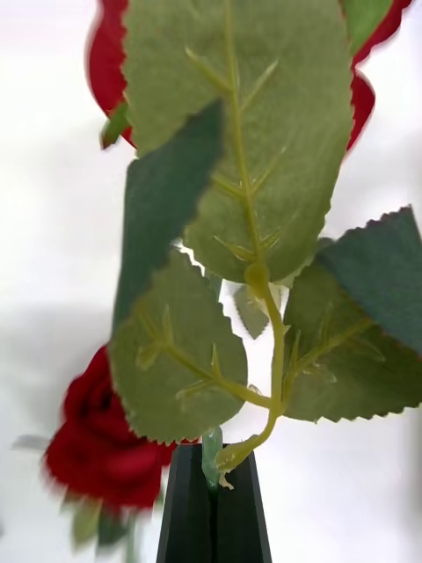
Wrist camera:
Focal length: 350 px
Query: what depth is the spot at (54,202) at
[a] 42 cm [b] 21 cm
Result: b
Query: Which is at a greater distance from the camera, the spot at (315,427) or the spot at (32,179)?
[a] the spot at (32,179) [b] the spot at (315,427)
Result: b
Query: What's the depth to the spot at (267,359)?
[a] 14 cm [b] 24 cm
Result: b
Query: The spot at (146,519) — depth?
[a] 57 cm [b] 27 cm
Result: b
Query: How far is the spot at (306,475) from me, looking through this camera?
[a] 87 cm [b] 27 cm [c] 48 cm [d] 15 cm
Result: b
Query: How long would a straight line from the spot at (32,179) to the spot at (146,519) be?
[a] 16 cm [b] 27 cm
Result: b
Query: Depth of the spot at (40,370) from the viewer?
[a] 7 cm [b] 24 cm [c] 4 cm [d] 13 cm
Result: b
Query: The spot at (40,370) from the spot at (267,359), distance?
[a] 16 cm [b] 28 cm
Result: a
